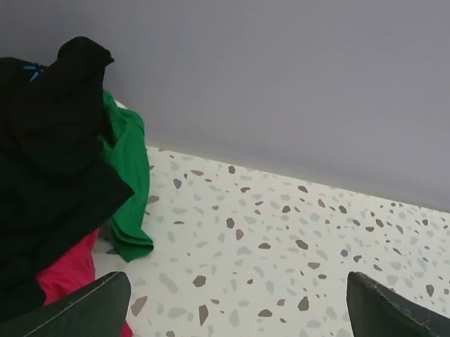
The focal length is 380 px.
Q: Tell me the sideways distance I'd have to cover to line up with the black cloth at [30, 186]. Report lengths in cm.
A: Roughly 19.3 cm left for the black cloth at [30, 186].
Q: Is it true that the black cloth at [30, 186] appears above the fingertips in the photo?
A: Yes.
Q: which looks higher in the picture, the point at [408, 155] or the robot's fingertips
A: In the picture, the point at [408, 155] appears higher than the robot's fingertips.
